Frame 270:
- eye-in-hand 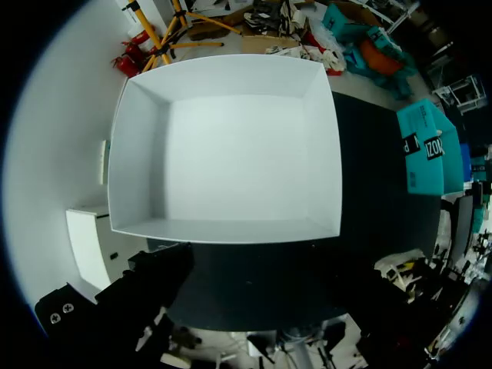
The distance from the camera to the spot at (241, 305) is 13.8 inches.
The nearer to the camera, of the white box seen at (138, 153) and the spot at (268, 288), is the white box seen at (138, 153).
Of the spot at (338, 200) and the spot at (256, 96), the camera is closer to the spot at (338, 200).
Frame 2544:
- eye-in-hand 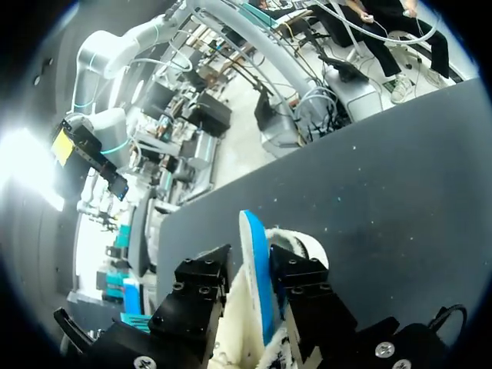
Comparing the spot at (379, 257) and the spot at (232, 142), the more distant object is the spot at (232, 142).
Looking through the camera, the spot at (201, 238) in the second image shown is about 12.9 inches away.
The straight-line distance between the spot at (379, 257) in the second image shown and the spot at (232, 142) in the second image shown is 75.2 inches.
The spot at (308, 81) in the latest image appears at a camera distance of 29.7 inches.
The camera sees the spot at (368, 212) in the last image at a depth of 5.2 inches.
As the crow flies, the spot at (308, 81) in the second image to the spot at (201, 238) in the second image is 37.5 inches.
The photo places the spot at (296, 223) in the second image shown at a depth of 7.5 inches.
